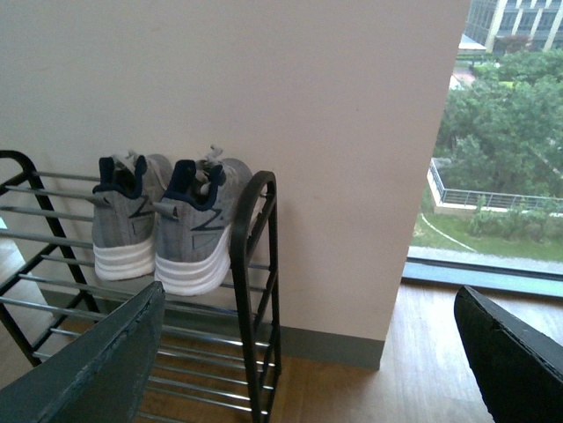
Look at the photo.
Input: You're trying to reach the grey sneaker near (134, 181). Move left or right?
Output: left
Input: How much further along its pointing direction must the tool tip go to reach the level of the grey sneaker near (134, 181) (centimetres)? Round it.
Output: 34 centimetres
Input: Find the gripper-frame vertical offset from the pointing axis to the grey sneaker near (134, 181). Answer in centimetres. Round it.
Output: 12 centimetres down
